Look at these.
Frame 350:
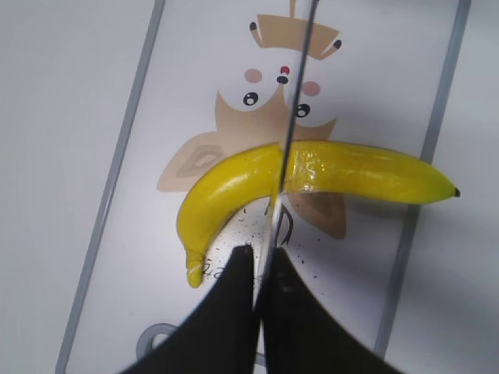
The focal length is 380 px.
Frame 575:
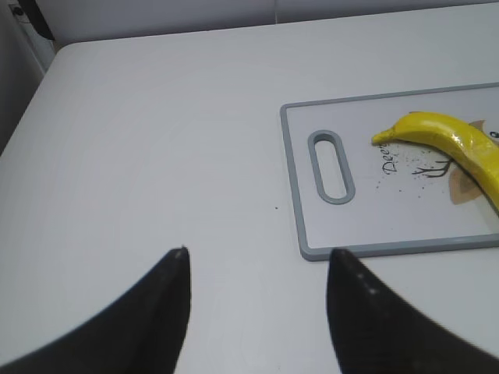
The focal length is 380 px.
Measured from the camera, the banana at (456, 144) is 41 cm away.
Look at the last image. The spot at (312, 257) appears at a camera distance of 37 cm.
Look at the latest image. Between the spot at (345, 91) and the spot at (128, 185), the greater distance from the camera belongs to the spot at (345, 91).
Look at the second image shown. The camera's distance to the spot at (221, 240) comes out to 39 cm.
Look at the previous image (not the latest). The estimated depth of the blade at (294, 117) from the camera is 28 cm.
